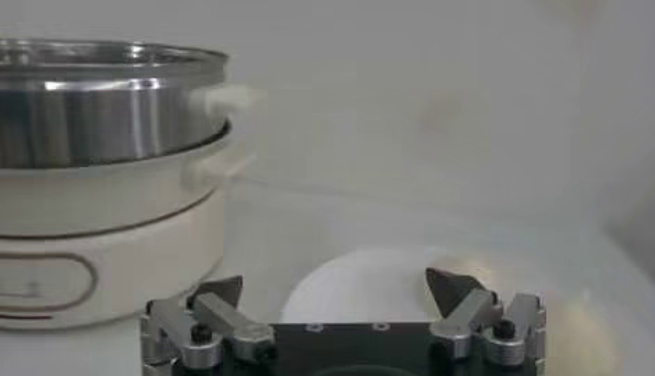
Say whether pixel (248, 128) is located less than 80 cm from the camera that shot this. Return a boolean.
True
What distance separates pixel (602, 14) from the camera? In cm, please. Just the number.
52.0
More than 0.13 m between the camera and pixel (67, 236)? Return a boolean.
True
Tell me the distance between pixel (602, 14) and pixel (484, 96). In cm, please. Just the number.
15.4
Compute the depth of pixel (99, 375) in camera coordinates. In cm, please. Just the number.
32.2
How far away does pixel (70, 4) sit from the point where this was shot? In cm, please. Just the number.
61.5
